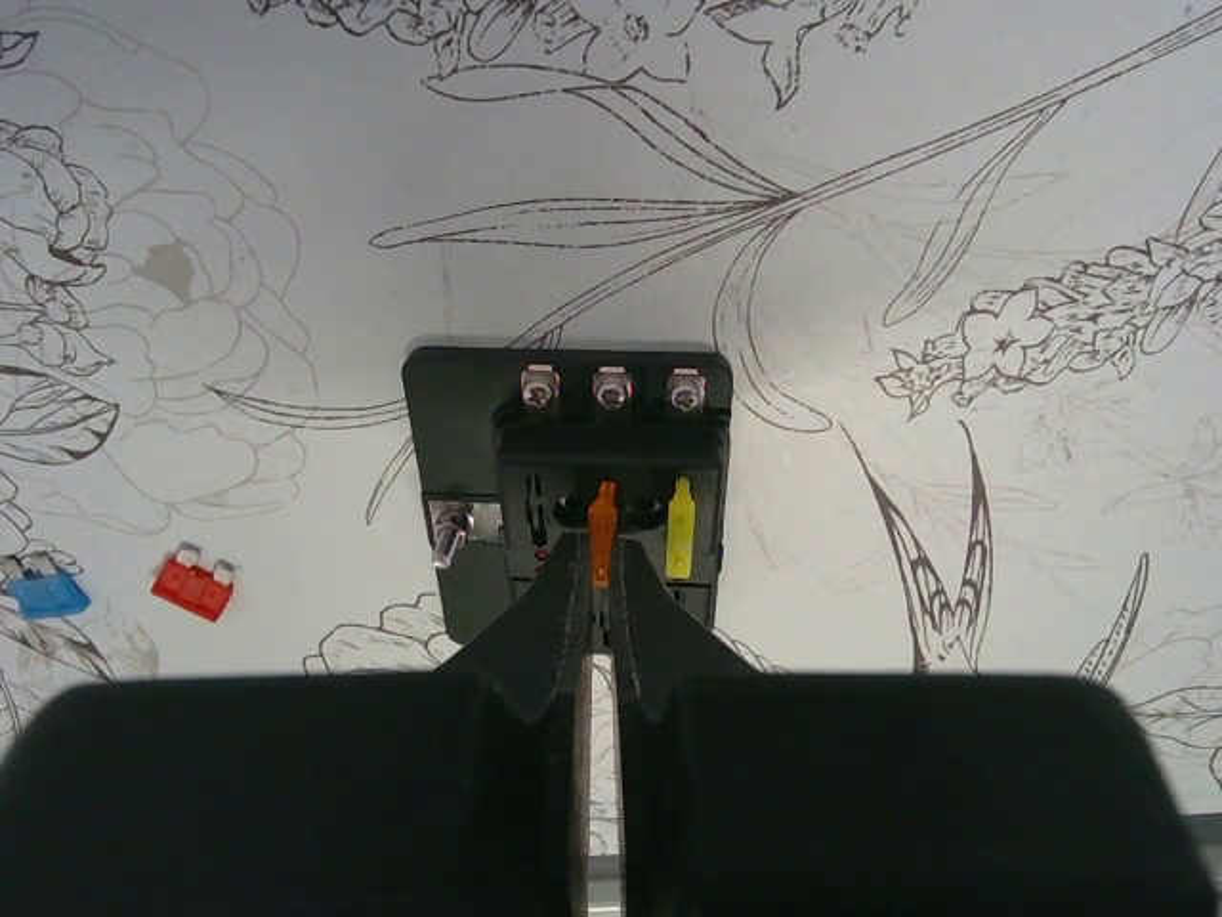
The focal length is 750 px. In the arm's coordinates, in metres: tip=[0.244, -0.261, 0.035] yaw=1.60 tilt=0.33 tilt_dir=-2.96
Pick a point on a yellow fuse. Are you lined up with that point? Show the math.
Yellow fuse: pixel (680, 520)
Spot straight below the gripper: (585, 517)
Offset right in the picture ≈ 0.020 m
Offset up in the picture ≈ 0.002 m
Picture right, in the arm's axes = (cos(yaw), sin(yaw)) = (cos(1.60), sin(1.60)) = (-0.029, 1.000)
Picture up, in the arm's axes = (-sin(yaw), cos(yaw)) = (-1.000, -0.029)
Move = offset right × picture right + offset up × picture up = 0.020 × (-0.029, 1.000) + 0.002 × (-1.000, -0.029) = (-0.003, 0.020) m
Target = tip + move = (0.244, -0.261) + (-0.003, 0.020) = (0.241, -0.241) m
Distance to move = √((-0.003)² + 0.020²) = 0.02022 m
Lined up (within 0.02 m)? 0.02022 ≥ 0.02, so no
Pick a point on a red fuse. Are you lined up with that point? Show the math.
Red fuse: pixel (184, 583)
Spot straight below the gripper: (585, 517)
Offset right in the picture ≈ -0.112 m
Offset up in the picture ≈ -0.040 m
Picture right, in the arm's axes = (cos(yaw), sin(yaw)) = (cos(1.60), sin(1.60)) = (-0.029, 1.000)
Picture up, in the arm's axes = (-sin(yaw), cos(yaw)) = (-1.000, -0.029)
Move = offset right × picture right + offset up × picture up = -0.112 × (-0.029, 1.000) + (-0.040) × (-1.000, -0.029) = (0.043, -0.111) m
Target = tip + move = (0.244, -0.261) + (0.043, -0.111) = (0.287, -0.372) m
Distance to move = √(0.043² + (-0.111)²) = 0.119 m
Lined up (within 0.02 m)? 0.119 ≥ 0.02, so no
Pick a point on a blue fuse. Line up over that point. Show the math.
Blue fuse: pixel (44, 591)
Spot straight below the gripper: (585, 517)
Offset right in the picture ≈ -0.156 m
Offset up in the picture ≈ -0.045 m
Picture right, in the arm's axes = (cos(yaw), sin(yaw)) = (cos(1.60), sin(1.60)) = (-0.029, 1.000)
Picture up, in the arm's axes = (-sin(yaw), cos(yaw)) = (-1.000, -0.029)
Move = offset right × picture right + offset up × picture up = -0.156 × (-0.029, 1.000) + (-0.045) × (-1.000, -0.029) = (0.050, -0.155) m
Target = tip + move = (0.244, -0.261) + (0.050, -0.155) = (0.294, -0.416) m
Distance to move = √(0.050² + (-0.155)²) = 0.163 m
Lined up already (within 0.02 m)? 0.163 ≥ 0.02, so no
